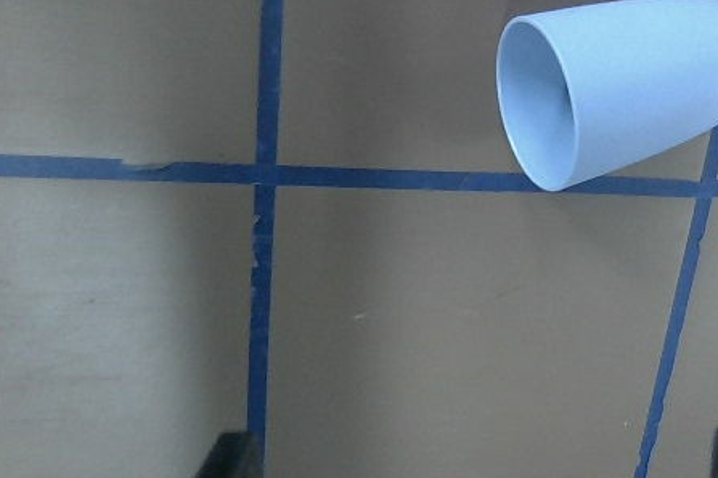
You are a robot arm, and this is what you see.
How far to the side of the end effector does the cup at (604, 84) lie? right by 55 millimeters
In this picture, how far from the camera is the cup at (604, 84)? 303 millimeters
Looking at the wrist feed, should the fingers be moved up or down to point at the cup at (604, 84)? up
